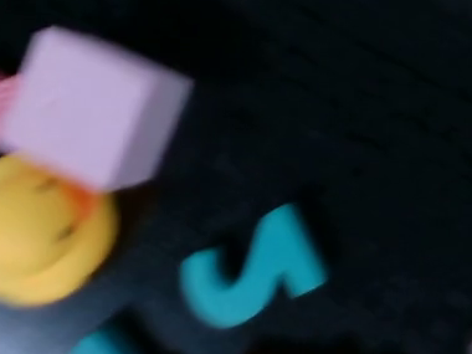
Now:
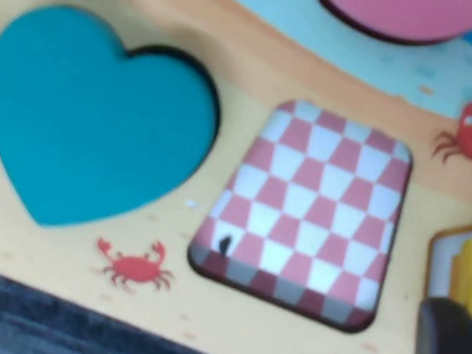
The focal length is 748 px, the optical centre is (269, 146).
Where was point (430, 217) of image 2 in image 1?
out of view
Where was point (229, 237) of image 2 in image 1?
out of view
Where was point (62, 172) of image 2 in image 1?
out of view
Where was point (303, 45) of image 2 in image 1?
out of view
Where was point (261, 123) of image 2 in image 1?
out of view
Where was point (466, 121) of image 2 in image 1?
out of view
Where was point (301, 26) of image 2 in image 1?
out of view
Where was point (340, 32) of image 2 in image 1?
out of view
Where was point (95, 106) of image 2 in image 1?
out of view
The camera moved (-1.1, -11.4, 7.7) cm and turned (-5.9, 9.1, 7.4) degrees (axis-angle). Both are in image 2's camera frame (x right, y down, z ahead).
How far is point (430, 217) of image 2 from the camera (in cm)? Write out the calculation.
Same point in image 1: out of view, so can't triangulate
Depth ≈ 10.1 cm
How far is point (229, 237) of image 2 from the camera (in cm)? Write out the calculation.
Same point in image 1: out of view, so can't triangulate
Depth ≈ 10.5 cm
